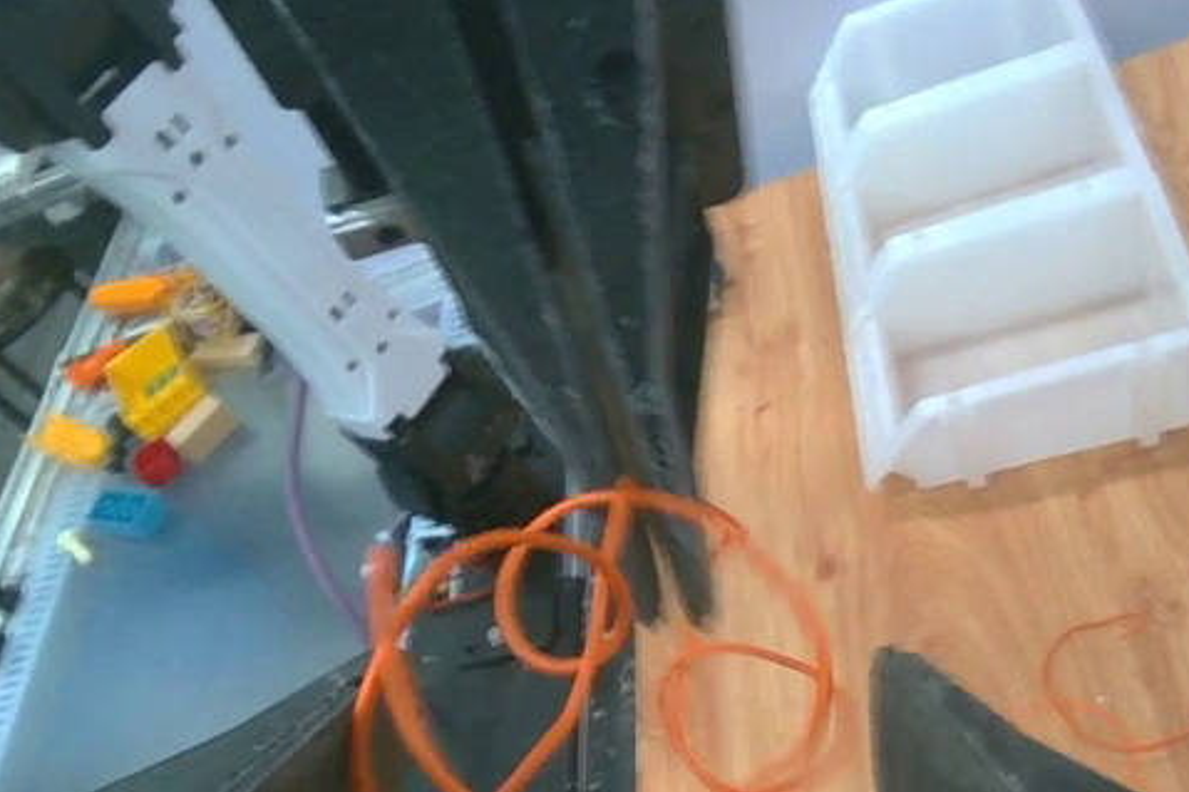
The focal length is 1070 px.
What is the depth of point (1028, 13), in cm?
70.8
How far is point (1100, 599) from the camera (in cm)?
52.3
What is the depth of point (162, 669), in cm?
75.6
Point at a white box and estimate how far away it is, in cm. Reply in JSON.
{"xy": [1021, 294], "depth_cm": 60.7}
